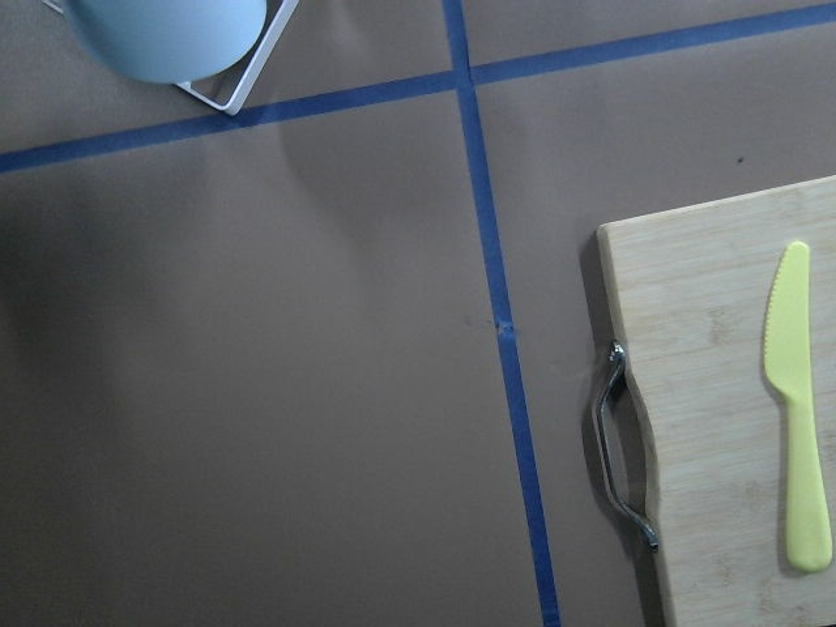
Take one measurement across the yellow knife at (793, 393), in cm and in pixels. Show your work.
True size: about 16.8 cm
Edge pixels: (782, 254), (807, 571)
Apparent size = sqrt((807 - 782)^2 + (571 - 254)^2) = 318 px
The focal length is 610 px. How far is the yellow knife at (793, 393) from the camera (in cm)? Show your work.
Distance = focal length * true size / apparent size = 610 * 16.8 / 318 = 32.2 cm
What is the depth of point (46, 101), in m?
0.32
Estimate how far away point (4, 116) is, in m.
0.32
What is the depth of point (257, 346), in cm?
33.2
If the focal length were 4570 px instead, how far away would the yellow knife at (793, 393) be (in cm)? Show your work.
Distance = focal length * true size / apparent size = 4570 * 16.8 / 318 = 241.4 cm
